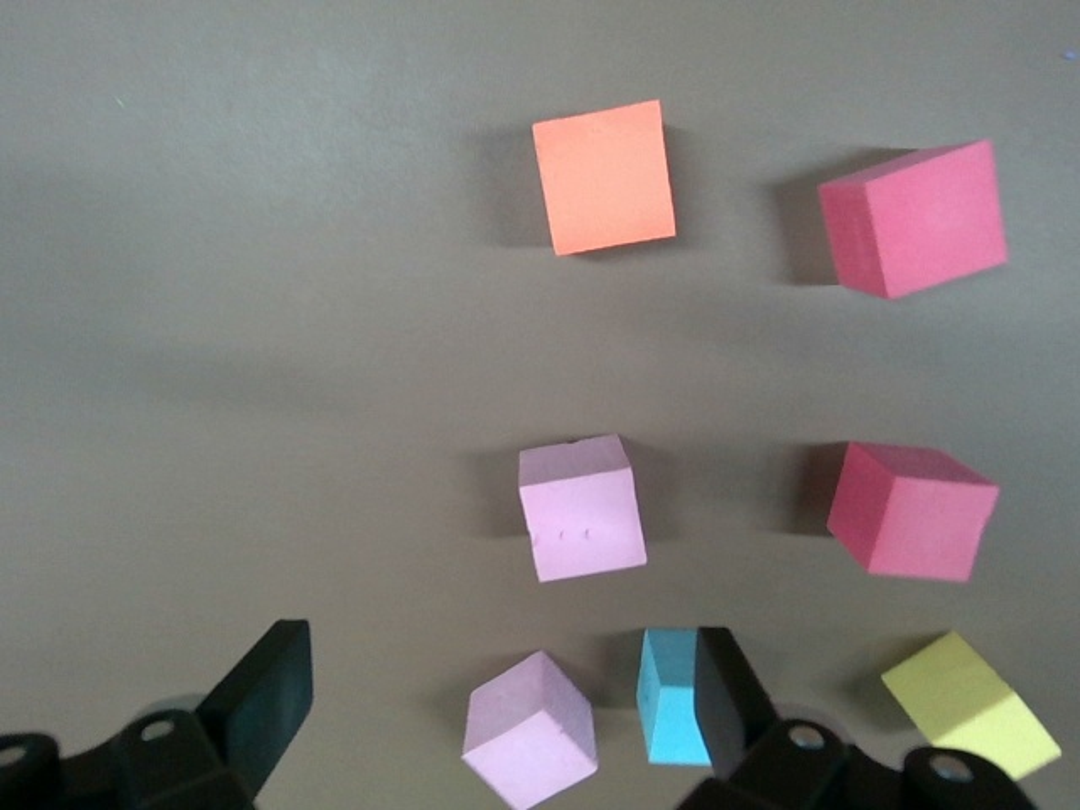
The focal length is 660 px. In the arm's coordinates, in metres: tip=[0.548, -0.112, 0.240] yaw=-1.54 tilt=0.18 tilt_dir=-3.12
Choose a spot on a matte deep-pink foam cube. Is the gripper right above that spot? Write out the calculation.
Matte deep-pink foam cube: at (908, 515)
Spot straight below the gripper: (528, 407)
Offset right in the picture ≈ 0.212 m
Offset up in the picture ≈ -0.052 m
Picture right, in the arm's axes = (cos(yaw), sin(yaw)) = (cos(-1.54), sin(-1.54)) = (0.031, -1.000)
Picture up, in the arm's axes = (-sin(yaw), cos(yaw)) = (1.000, 0.031)
Move = offset right × picture right + offset up × picture up = 0.212 × (0.031, -1.000) + (-0.052) × (1.000, 0.031) = (-0.045, -0.214) m
Goal = tip + move = (0.548, -0.112) + (-0.045, -0.214) = (0.503, -0.326) m
Length of the move = √((-0.045)² + (-0.214)²) = 0.219 m
Lined up (within 0.02 m)? 0.219 ≥ 0.02, so no
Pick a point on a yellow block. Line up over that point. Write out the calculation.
Yellow block: at (950, 692)
Spot straight below the gripper: (528, 407)
Offset right in the picture ≈ 0.270 m
Offset up in the picture ≈ -0.188 m
Picture right, in the arm's axes = (cos(yaw), sin(yaw)) = (cos(-1.54), sin(-1.54)) = (0.031, -1.000)
Picture up, in the arm's axes = (-sin(yaw), cos(yaw)) = (1.000, 0.031)
Move = offset right × picture right + offset up × picture up = 0.270 × (0.031, -1.000) + (-0.188) × (1.000, 0.031) = (-0.180, -0.276) m
Goal = tip + move = (0.548, -0.112) + (-0.180, -0.276) = (0.368, -0.388) m
Length of the move = √((-0.180)² + (-0.276)²) = 0.330 m
Lined up before the move (within 0.02 m)? 0.330 ≥ 0.02, so no
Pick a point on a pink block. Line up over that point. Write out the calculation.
Pink block: at (913, 223)
Spot straight below the gripper: (528, 407)
Offset right in the picture ≈ 0.192 m
Offset up in the picture ≈ 0.105 m
Picture right, in the arm's axes = (cos(yaw), sin(yaw)) = (cos(-1.54), sin(-1.54)) = (0.031, -1.000)
Picture up, in the arm's axes = (-sin(yaw), cos(yaw)) = (1.000, 0.031)
Move = offset right × picture right + offset up × picture up = 0.192 × (0.031, -1.000) + 0.105 × (1.000, 0.031) = (0.111, -0.189) m
Goal = tip + move = (0.548, -0.112) + (0.111, -0.189) = (0.659, -0.301) m
Length of the move = √(0.111² + (-0.189)²) = 0.219 m
Lined up before the move (within 0.02 m)? 0.219 ≥ 0.02, so no
